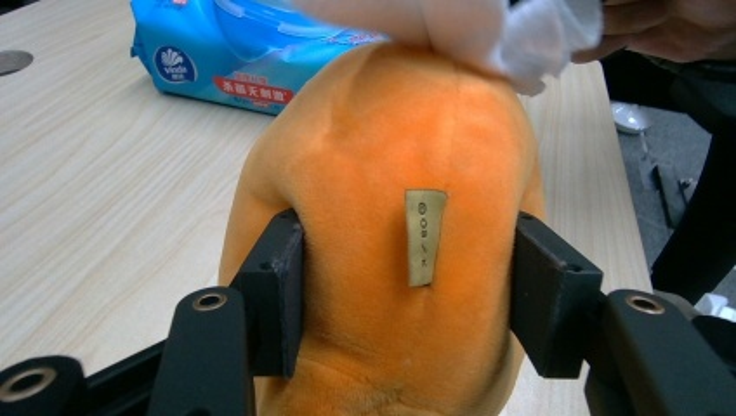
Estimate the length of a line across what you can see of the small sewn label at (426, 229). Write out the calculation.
Actual size ≈ 2.0 cm
Opposite edges: (426, 189), (426, 285)
Apparent size = 285 − 189 = 96 px
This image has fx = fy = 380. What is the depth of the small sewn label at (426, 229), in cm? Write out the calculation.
Distance from the camera = focal length × actual size ÷ apparent size = 380 × 2.0 ÷ 96 = 7.9 cm
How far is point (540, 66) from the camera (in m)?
0.103
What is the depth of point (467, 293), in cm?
8.0
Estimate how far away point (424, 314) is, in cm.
8.1
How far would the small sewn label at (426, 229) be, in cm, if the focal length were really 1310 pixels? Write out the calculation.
Distance from the camera = focal length × actual size ÷ apparent size = 1310 × 2.0 ÷ 96 = 27.3 cm
